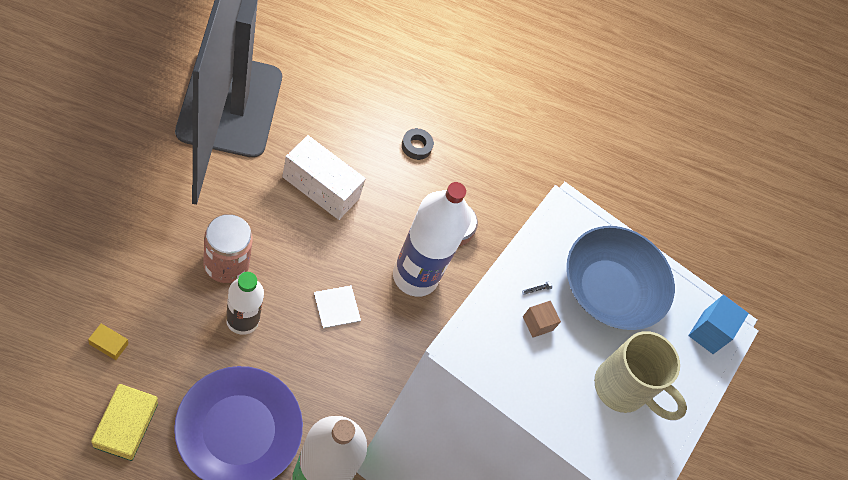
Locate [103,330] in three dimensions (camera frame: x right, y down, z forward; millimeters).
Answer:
(-526, 148, 1559)

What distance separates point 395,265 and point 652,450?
0.728 m

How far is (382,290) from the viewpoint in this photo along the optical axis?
172.8 cm

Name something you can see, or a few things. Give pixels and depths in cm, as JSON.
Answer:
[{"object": "monitor", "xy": [212, 88], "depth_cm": 147.2}, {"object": "jar", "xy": [227, 248], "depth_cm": 157.1}]

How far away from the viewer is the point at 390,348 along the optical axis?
1.679 m

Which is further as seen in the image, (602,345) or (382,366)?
(382,366)

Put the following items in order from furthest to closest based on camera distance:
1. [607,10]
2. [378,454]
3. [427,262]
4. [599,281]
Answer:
1. [607,10]
2. [427,262]
3. [378,454]
4. [599,281]

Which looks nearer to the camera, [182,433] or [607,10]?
[182,433]

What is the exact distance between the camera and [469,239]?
70.71 inches

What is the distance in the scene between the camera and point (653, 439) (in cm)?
110.9

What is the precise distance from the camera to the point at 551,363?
1127mm

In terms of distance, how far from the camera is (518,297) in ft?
3.800

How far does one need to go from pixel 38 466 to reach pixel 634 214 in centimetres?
119.1

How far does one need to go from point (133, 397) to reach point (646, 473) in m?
0.829

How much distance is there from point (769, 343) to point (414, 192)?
753mm

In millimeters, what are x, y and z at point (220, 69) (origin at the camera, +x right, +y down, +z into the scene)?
(-326, -274, 1524)

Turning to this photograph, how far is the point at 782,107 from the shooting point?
7.076ft

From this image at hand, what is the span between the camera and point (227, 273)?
1.629m
